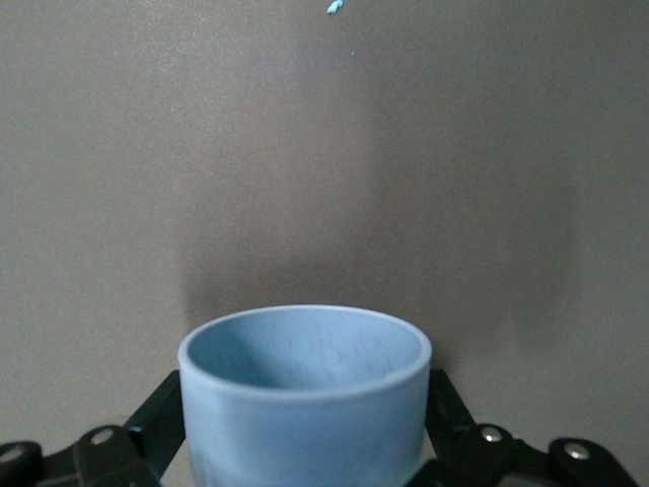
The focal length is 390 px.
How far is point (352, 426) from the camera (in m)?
0.10
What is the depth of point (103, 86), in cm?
17.1
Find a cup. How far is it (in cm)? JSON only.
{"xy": [305, 396], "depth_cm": 9.7}
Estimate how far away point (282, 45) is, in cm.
16.7
